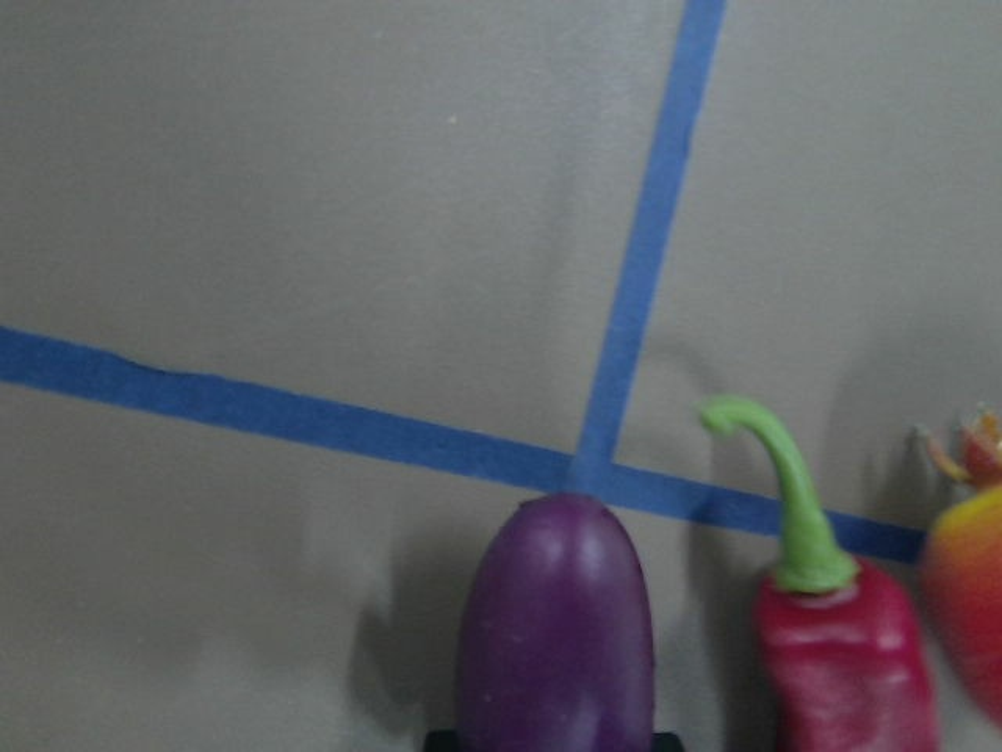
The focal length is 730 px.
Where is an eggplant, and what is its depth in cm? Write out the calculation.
Location: (555, 661)
Edge pixels: (462, 622), (650, 622)
Apparent size = 650 - 462 = 188 px
Real size ≈ 3.6 cm
Depth = focal length * real size / apparent size = 730 * 3.6 / 188 = 14.0 cm
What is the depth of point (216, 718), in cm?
15.2
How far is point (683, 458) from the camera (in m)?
0.178
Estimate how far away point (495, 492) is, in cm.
16.5
